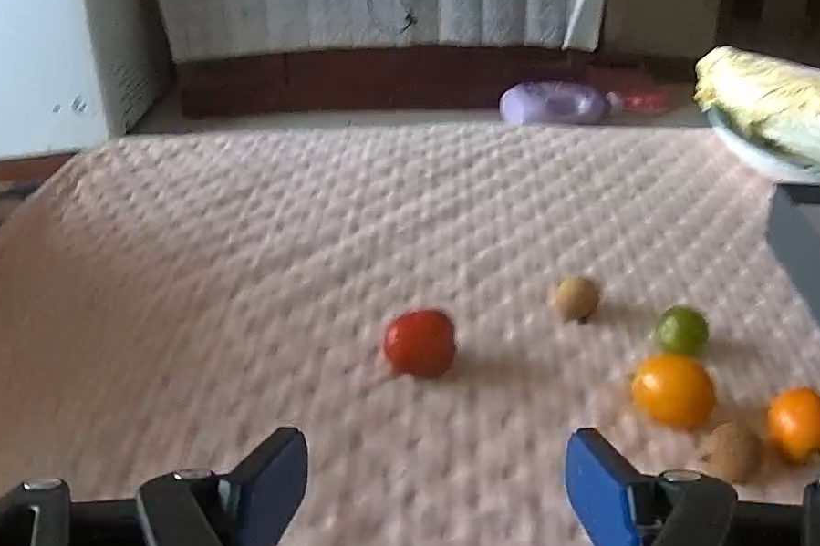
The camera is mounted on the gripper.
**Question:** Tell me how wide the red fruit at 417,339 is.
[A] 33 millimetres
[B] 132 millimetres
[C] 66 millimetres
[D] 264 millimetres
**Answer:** A

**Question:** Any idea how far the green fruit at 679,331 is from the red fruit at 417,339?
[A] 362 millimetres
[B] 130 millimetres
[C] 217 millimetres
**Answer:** B

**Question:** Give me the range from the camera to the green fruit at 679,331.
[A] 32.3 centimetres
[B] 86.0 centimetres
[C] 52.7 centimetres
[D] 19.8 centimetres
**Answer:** A

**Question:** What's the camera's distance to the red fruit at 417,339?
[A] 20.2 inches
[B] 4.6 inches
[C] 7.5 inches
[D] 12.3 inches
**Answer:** D

